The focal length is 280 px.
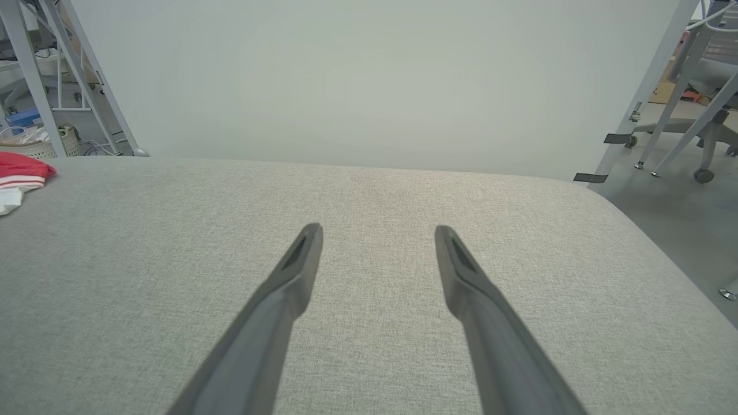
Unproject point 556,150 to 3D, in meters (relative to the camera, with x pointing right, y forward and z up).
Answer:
(0.396, 0.585, 0.119)

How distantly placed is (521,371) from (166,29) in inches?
31.82

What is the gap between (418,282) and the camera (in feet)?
0.885

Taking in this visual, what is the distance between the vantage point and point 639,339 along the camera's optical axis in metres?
0.229

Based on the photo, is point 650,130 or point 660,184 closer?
point 660,184

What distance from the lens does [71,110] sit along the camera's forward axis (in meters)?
1.789

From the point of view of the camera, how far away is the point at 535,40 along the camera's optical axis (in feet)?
1.566

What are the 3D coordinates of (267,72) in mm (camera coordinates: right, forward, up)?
(-213, 598, 289)

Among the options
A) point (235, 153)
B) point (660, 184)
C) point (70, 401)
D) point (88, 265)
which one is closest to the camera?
point (70, 401)

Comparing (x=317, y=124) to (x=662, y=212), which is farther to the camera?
(x=662, y=212)

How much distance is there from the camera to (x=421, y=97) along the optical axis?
57.2cm

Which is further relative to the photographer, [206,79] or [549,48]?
[206,79]

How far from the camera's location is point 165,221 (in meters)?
0.333

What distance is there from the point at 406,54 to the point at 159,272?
517 mm

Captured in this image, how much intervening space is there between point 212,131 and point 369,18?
0.475 metres

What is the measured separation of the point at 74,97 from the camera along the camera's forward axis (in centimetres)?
198.8

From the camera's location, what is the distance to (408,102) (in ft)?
1.911

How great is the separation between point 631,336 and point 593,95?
0.467 metres

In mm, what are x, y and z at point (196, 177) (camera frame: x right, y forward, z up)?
(-258, 422, 44)

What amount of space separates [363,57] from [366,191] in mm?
306

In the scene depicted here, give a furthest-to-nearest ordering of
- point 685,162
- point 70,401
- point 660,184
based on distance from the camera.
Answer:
1. point 685,162
2. point 660,184
3. point 70,401

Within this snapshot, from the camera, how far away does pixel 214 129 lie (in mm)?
712

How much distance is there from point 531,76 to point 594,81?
10.9cm
